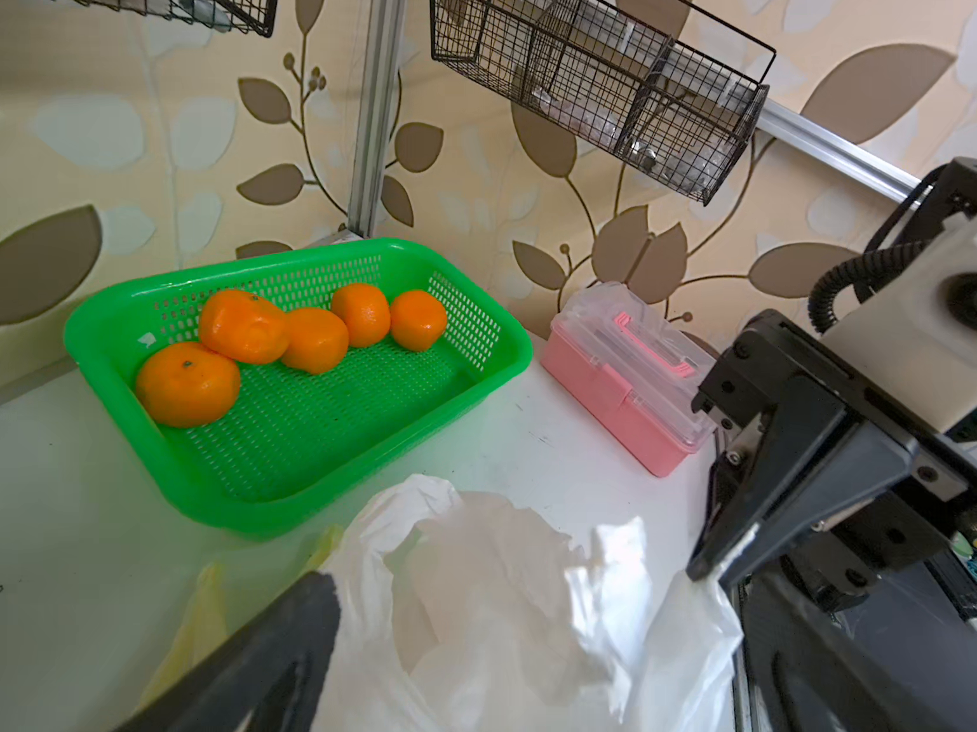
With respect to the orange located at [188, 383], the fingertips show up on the right side of the frame.
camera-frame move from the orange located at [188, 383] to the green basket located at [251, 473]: 0.044m right, 0.079m down and 0.018m forward
